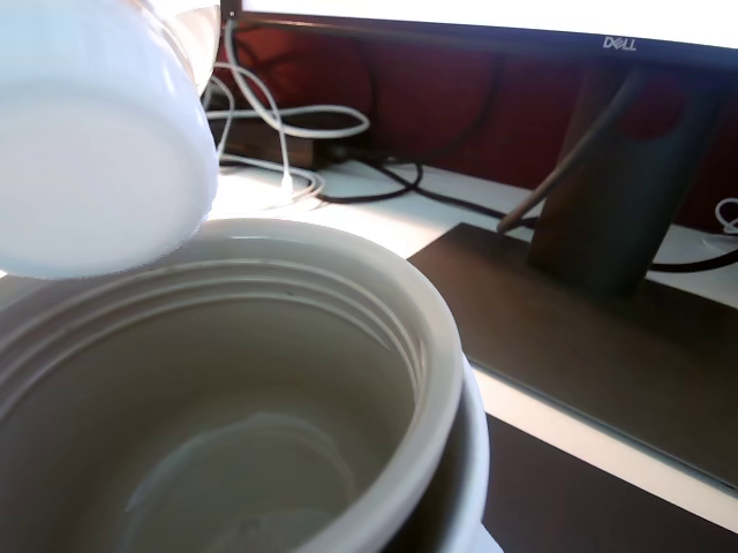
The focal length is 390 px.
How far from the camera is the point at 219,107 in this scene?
54.5cm

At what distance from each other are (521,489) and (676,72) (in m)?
0.18

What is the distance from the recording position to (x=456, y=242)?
0.33m

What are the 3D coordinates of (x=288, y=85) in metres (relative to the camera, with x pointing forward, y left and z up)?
(0.600, 0.130, 0.318)

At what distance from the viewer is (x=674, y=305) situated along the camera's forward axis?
0.871 feet

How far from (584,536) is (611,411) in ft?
0.23

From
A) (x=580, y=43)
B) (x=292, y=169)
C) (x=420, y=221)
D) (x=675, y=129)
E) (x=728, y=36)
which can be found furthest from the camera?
(x=292, y=169)

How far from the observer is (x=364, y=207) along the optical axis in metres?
0.40

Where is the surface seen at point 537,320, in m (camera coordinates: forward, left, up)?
(0.243, -0.104, -0.020)

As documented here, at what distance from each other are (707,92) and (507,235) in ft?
0.55

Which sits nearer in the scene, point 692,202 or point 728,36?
point 728,36

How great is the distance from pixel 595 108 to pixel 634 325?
0.14 m

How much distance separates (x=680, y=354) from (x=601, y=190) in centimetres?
11.0

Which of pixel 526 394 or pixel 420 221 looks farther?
pixel 420 221

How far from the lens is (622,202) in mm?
244

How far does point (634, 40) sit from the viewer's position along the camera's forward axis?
0.15 m

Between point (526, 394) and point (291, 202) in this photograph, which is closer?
point (526, 394)

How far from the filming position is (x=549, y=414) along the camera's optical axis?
18.5 centimetres

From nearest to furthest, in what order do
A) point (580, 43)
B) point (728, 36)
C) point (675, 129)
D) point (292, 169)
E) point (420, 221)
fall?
point (728, 36)
point (580, 43)
point (675, 129)
point (420, 221)
point (292, 169)

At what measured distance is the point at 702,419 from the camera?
18.3cm

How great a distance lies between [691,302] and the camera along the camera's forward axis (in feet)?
0.89

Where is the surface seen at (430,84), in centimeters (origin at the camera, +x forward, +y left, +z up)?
(49.4, -7.5, 26.3)

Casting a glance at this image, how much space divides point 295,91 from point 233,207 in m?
0.32
